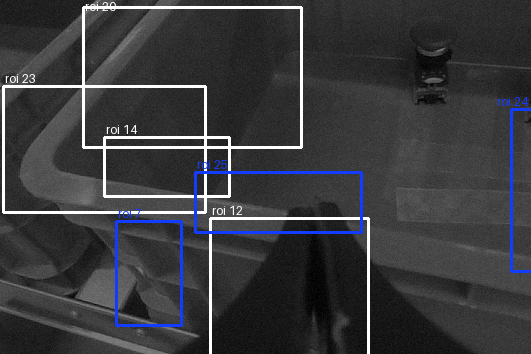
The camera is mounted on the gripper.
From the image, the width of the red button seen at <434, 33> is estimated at 1.5 inches.
